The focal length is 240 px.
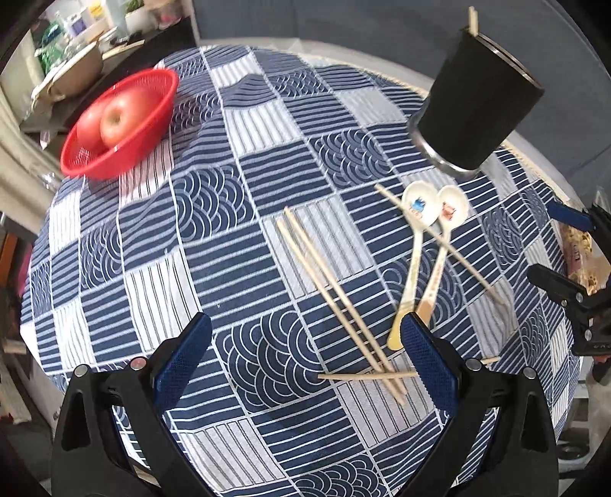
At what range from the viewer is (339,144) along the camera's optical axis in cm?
23.0

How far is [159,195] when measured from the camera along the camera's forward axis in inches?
7.79

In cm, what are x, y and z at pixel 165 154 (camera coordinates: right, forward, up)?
(-15.4, 21.4, 10.5)

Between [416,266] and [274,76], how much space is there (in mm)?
303

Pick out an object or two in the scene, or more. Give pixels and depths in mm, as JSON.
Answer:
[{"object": "black holder cup", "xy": [477, 103], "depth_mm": 143}, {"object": "single chopstick", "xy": [366, 375], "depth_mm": 162}, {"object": "red basket", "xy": [114, 145], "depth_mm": 161}]

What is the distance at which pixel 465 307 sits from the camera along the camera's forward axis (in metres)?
0.183

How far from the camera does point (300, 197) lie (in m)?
0.206

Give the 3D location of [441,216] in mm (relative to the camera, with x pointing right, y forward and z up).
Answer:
(138, 207, 32)

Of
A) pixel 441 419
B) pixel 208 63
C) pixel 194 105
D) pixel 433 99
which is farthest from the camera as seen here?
pixel 208 63

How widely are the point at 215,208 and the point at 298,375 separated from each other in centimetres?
15.6

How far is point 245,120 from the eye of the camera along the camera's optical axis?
23.3cm

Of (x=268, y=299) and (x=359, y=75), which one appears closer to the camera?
(x=268, y=299)

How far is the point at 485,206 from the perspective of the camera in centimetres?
22.0

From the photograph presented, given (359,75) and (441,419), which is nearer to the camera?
(441,419)

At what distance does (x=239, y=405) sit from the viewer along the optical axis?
0.491 feet

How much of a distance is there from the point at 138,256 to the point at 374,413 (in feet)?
0.814

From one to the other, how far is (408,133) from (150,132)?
29.2cm

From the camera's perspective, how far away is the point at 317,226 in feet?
0.651
